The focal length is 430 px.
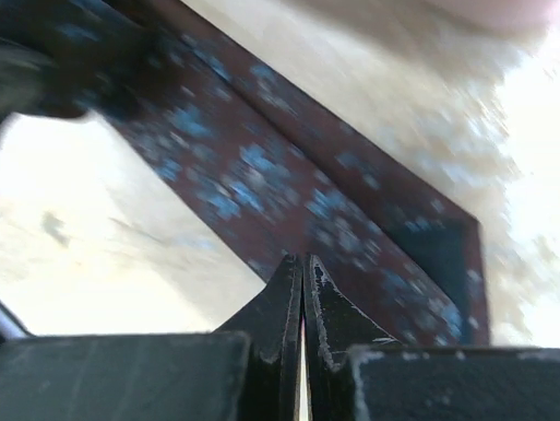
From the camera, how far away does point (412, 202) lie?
0.158 metres

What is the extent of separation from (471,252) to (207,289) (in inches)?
4.69

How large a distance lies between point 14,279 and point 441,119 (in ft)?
0.842

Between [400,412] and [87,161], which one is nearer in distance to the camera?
[400,412]

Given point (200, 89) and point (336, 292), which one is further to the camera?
point (200, 89)

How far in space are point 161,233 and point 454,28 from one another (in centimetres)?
15.6

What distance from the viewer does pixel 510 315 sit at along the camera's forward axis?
151mm

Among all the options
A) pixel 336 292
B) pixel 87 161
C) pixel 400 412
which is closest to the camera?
pixel 400 412

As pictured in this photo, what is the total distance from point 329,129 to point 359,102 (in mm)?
16

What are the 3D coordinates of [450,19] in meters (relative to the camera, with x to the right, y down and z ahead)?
(0.059, -0.067, 0.146)

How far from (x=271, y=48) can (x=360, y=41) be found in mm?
37

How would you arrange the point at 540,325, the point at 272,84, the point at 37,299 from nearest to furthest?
the point at 540,325 < the point at 272,84 < the point at 37,299

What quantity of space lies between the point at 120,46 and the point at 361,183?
0.109 meters

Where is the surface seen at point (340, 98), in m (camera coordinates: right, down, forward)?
(0.023, -0.043, 0.166)

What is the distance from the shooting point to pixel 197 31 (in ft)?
0.605

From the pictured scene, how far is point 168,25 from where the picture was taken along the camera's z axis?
18.8 cm

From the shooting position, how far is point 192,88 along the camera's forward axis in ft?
0.609

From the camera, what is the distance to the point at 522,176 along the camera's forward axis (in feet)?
0.470

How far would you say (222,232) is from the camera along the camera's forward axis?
190mm

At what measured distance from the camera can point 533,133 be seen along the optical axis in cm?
14.0

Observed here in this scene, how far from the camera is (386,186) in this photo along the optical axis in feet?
0.527

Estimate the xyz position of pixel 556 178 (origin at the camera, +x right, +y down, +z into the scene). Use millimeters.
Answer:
(94, -11, 139)

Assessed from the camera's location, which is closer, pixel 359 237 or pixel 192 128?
pixel 359 237
